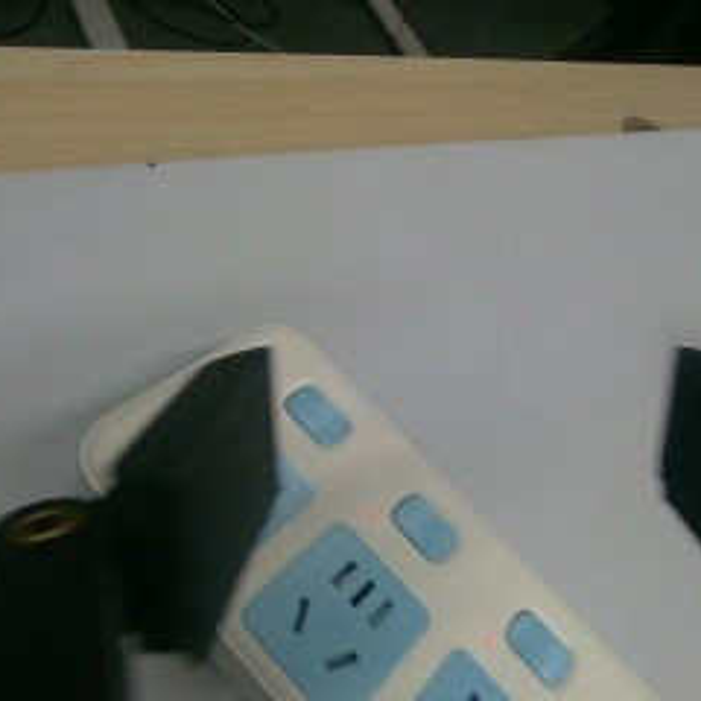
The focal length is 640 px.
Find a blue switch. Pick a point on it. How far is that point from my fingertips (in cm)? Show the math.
Where the fingertips would meet: at (469, 392), depth ≈ 11.4 cm
Blue switch: at (422, 524), depth ≈ 16.9 cm
Forward = object depth - fingertip depth = 16.9 - 11.4 = 5.5 cm
Right of the fingertips ≈ -0.8 cm
Down from the fingertips ≈ 3.9 cm
Distance = √(forward² + right² + down²) = √(5.5² + (-0.8)² + 3.9²) = 6.8 cm
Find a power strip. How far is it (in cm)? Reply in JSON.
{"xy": [389, 606], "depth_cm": 15.4}
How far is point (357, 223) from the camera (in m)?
0.264
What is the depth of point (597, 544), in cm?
22.0
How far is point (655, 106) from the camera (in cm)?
48.2
